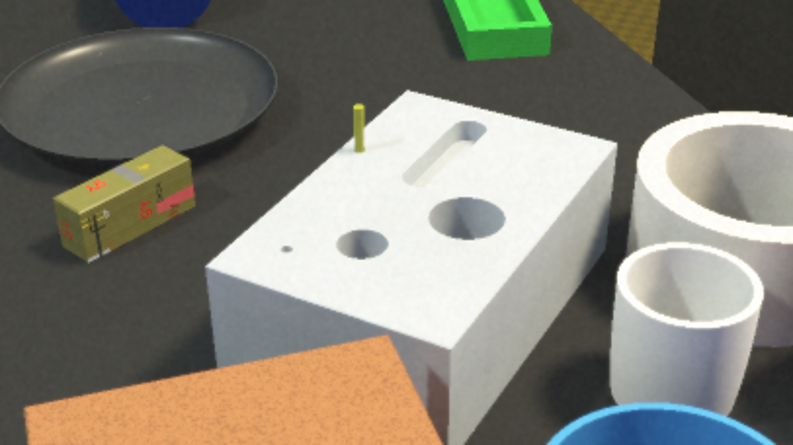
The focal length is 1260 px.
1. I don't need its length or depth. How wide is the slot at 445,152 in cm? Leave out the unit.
1.4
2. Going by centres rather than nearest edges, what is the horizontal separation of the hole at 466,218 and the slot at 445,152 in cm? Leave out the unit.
4.7
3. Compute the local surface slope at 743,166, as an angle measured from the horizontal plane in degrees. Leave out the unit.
90
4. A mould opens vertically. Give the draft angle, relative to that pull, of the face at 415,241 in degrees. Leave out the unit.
90
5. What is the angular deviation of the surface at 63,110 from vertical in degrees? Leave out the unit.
90
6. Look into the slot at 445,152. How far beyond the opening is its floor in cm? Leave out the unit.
0.9
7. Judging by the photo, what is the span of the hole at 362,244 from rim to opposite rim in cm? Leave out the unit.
1.9
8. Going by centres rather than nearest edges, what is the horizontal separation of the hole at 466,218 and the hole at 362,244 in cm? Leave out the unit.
4.1
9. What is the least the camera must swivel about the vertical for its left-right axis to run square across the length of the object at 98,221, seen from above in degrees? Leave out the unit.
42
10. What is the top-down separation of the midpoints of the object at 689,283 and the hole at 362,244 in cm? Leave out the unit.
11.4
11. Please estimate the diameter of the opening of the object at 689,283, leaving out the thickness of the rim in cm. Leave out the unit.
4.3
